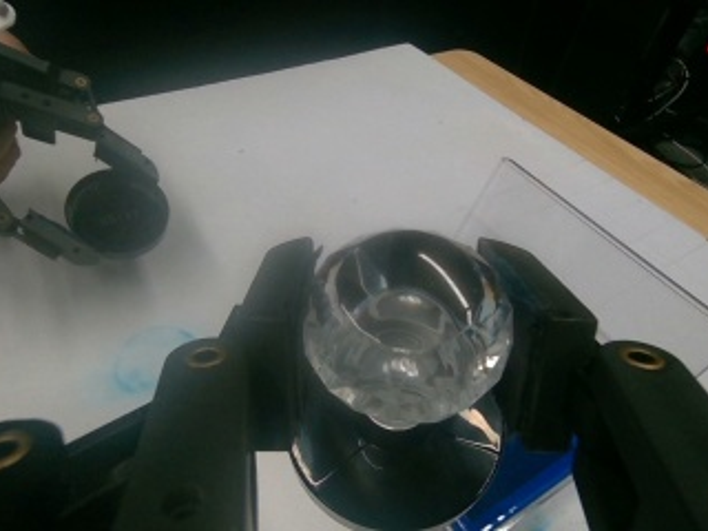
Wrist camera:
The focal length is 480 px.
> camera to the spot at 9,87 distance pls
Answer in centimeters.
25.0cm
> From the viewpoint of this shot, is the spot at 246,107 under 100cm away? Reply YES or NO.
YES
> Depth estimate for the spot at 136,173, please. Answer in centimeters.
27.7cm
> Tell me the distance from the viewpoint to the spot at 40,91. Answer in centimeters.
26.4cm
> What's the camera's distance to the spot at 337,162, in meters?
0.407m
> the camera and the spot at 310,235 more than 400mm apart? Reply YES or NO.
NO
